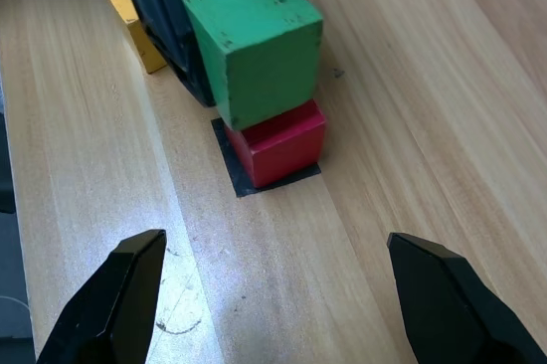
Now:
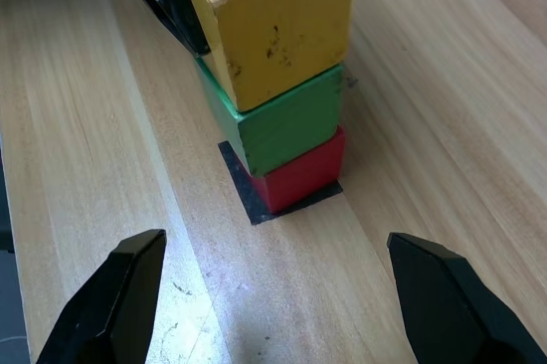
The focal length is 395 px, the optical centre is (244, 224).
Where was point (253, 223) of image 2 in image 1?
[238, 195]
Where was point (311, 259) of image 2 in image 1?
[288, 231]
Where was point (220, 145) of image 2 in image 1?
[213, 122]
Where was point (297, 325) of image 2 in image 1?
[271, 288]
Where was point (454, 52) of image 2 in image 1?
[433, 53]
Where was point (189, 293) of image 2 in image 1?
[176, 254]
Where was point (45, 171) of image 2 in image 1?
[46, 133]
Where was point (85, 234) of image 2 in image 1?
[82, 195]
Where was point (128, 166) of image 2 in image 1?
[126, 135]
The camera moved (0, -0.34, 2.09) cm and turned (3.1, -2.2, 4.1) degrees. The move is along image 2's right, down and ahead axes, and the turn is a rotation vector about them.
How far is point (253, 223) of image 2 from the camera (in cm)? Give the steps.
In image 1: (238, 195)
Lens distortion: small
With the camera's turn undone = (238, 195) rotated by (-3.1, 2.2, -4.1) degrees = (252, 216)
Parallax in y = 216 − 223 = -7 px, too small to triangulate
Depth by eye ≈ 19.7 cm
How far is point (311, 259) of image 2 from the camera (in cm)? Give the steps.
In image 1: (288, 231)
Lens distortion: small
With the camera's turn undone = (288, 231) rotated by (-3.1, 2.2, -4.1) degrees = (305, 249)
Parallax in y = 249 − 259 = -10 px
Pixels from centre = 249 − 224 = 25 px
Depth = (focal length × move down − pixels from centre × move ahead) ÷ parallax = (395 × (-0.34) − 25 × 2.09) ÷ (-10) = (-134.3 − 52.25) ÷ (-10) = -186.55 ÷ (-10) = 18.7 cm
